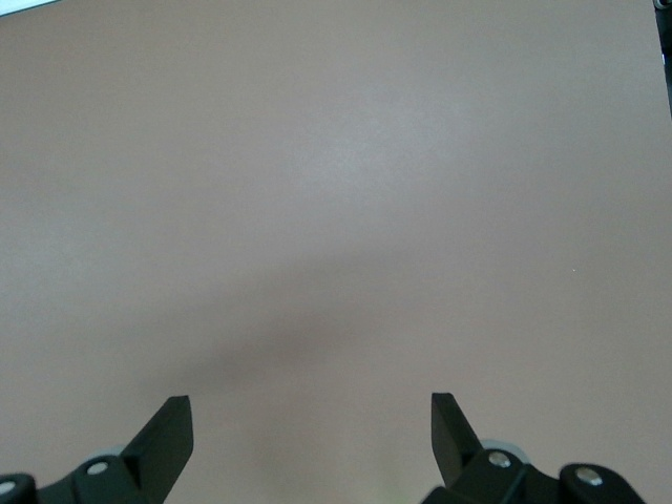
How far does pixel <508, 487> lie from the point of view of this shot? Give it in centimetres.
About 9.5 cm from the camera.
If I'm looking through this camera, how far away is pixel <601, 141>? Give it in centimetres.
60.6 cm or so.
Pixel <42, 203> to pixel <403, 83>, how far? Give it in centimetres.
Looks like 57.1 cm.
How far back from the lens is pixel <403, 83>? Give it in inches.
Maybe 23.4 in.
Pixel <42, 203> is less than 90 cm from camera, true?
yes
